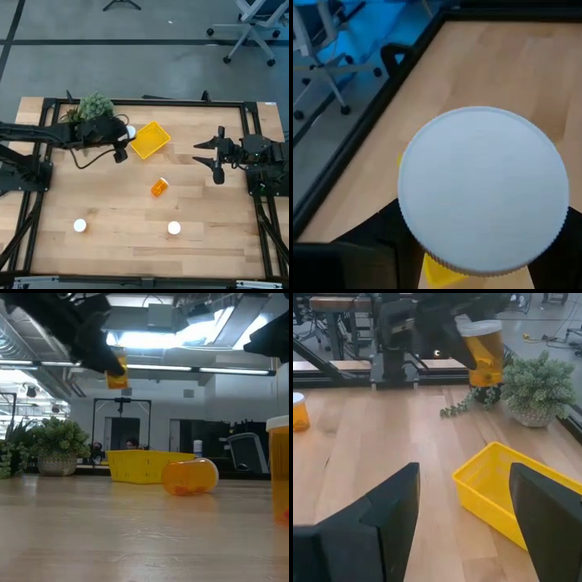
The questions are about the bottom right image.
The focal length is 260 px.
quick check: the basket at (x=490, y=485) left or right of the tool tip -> right
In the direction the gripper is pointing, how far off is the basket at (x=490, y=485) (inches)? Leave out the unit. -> 10.3
